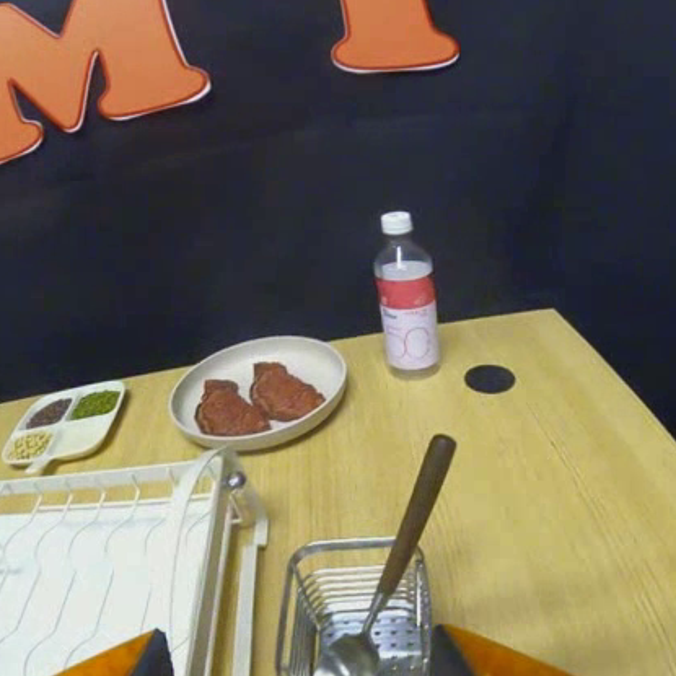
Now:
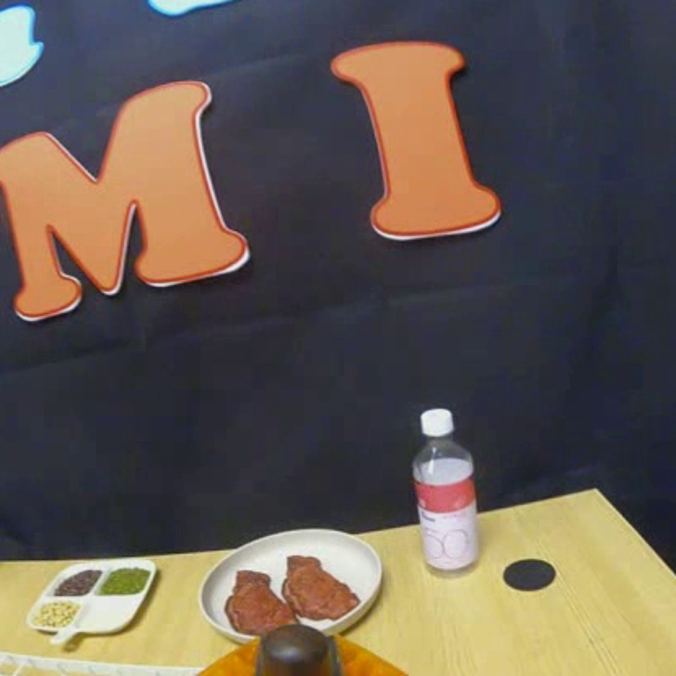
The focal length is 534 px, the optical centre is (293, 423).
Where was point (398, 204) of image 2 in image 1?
[358, 44]
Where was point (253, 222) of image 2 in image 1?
[215, 59]
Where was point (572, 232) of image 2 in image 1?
[530, 74]
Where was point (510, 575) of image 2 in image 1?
[471, 379]
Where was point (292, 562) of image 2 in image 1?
[258, 368]
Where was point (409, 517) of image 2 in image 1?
[372, 323]
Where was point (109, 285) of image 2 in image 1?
[71, 124]
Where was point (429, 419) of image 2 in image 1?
[388, 220]
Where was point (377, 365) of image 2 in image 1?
[339, 182]
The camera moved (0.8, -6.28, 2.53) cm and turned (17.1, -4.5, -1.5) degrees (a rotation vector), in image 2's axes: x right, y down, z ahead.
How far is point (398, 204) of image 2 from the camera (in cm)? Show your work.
Same point in image 1: (358, 44)
Lens distortion: too large to triangulate
Depth by eye ≈ 55.4 cm
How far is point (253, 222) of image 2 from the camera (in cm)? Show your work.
Same point in image 1: (215, 59)
Lens distortion: too large to triangulate
Depth by eye ≈ 58.8 cm
